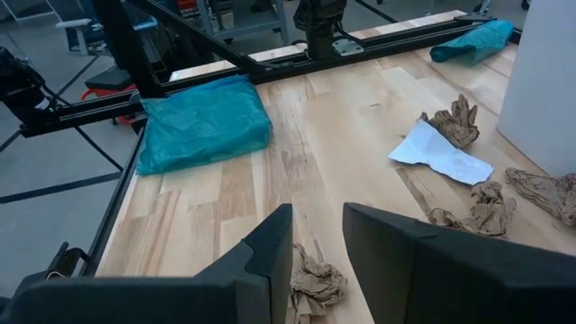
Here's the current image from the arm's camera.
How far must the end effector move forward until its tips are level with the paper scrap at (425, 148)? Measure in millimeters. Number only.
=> 252
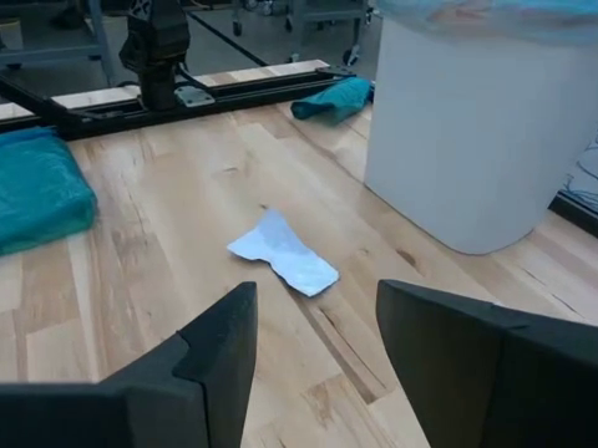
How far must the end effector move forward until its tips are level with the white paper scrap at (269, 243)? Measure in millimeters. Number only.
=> 301
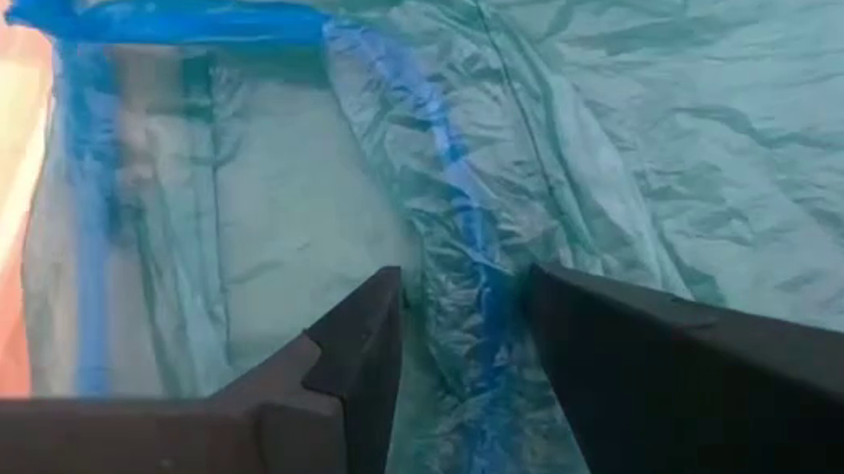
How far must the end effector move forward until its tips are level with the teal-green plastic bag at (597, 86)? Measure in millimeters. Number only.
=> 22
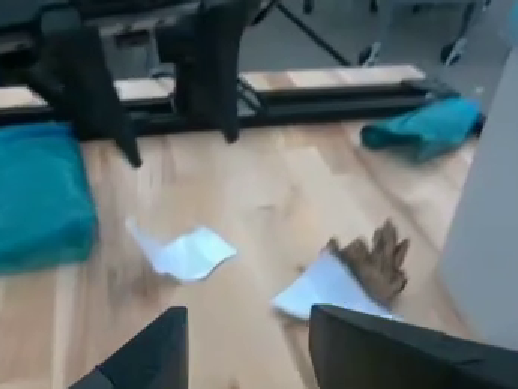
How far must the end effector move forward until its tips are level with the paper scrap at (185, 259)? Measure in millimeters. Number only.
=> 318
